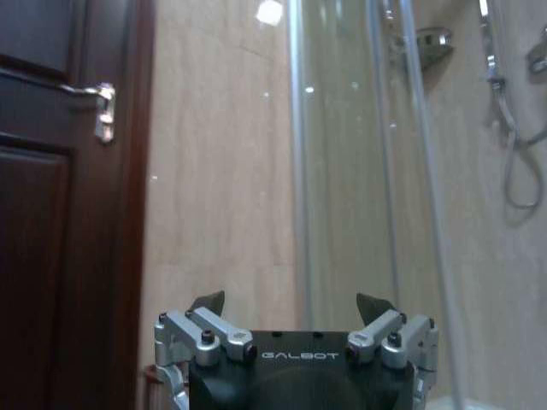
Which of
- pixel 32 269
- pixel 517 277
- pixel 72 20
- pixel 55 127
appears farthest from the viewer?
pixel 517 277

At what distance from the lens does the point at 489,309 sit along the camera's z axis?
3.929 feet

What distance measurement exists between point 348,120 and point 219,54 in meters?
0.492

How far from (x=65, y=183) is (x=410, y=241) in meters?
0.945

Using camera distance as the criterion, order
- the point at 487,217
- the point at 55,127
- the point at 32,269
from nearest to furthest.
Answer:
the point at 32,269
the point at 55,127
the point at 487,217

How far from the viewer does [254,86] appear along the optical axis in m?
1.050

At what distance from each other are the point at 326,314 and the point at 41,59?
3.383 feet

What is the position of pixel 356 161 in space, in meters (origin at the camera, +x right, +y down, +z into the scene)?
(0.233, -0.104, 0.832)

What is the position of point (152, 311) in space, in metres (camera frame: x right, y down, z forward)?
(-0.347, 0.214, 0.761)

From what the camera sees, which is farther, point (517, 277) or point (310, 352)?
point (517, 277)

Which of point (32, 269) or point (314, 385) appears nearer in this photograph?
point (314, 385)

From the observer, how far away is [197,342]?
13.6 cm

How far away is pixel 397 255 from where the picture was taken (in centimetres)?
68.9

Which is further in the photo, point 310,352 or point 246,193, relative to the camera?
point 246,193

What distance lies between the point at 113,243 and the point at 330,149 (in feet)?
2.278

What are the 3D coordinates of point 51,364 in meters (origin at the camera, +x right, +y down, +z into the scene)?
(-0.593, 0.307, 0.720)

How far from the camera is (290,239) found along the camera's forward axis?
3.347ft

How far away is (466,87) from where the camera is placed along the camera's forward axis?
4.582ft

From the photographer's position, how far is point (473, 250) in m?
1.281

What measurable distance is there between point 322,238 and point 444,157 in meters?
0.915

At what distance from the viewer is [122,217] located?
0.749 m

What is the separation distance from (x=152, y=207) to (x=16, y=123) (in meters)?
0.394

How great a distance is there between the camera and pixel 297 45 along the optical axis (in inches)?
45.54
